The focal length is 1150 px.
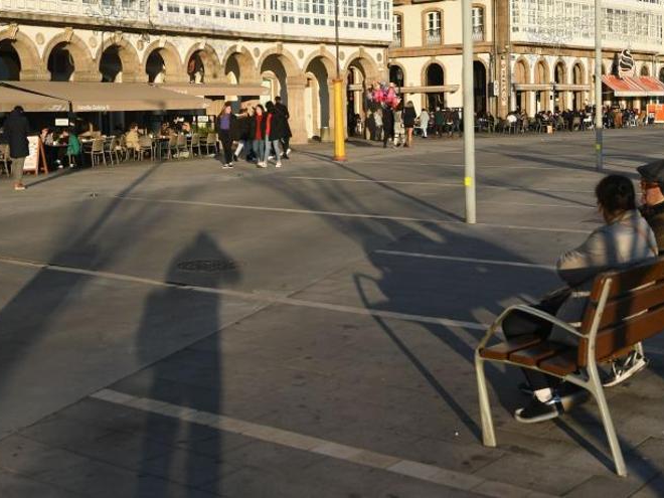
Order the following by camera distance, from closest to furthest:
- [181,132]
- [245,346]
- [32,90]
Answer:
[245,346] < [32,90] < [181,132]

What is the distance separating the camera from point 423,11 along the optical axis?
66.5m

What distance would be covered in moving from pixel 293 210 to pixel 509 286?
302 inches

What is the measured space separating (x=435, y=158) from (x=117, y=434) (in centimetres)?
2650

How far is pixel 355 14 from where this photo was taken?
50.1 meters

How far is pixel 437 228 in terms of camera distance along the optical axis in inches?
599

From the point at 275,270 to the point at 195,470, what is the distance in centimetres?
639

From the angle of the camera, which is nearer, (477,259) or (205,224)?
(477,259)

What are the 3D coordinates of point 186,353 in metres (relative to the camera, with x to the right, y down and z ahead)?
(-1.06, 0.76, 8.34)

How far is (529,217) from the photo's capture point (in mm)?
16297

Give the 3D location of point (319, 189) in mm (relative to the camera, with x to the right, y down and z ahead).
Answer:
(-241, -1138, 21984)

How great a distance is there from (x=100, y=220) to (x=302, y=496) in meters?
12.3

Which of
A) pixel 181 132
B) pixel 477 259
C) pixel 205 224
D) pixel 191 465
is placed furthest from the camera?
pixel 181 132

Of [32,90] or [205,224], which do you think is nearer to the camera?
[205,224]

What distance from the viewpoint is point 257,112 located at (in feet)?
99.1

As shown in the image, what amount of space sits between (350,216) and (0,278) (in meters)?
6.36

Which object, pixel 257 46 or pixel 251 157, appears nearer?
pixel 251 157

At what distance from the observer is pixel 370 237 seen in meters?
14.4

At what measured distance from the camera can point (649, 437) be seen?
6.09m

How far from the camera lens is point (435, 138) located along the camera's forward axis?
5394cm

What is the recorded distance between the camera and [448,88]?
59.1m

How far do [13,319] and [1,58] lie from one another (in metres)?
28.6

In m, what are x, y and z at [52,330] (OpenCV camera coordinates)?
(-2.26, 0.66, 9.27)
